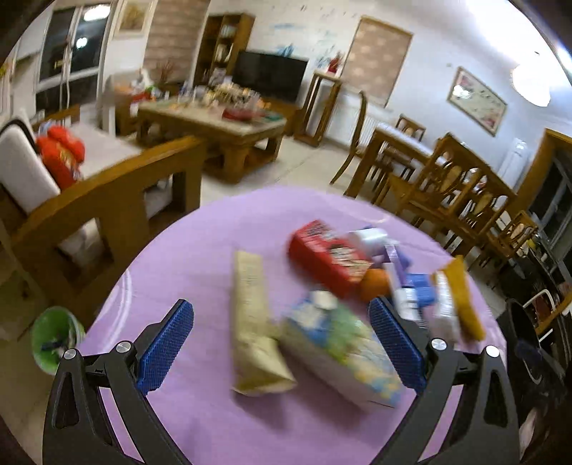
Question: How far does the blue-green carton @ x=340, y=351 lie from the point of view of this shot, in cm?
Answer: 14

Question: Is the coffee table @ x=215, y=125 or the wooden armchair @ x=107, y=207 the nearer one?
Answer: wooden armchair

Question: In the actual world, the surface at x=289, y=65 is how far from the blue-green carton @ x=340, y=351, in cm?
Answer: 348

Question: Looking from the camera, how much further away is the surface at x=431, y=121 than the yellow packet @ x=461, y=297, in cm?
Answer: 212

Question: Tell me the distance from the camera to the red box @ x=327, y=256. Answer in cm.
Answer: 22

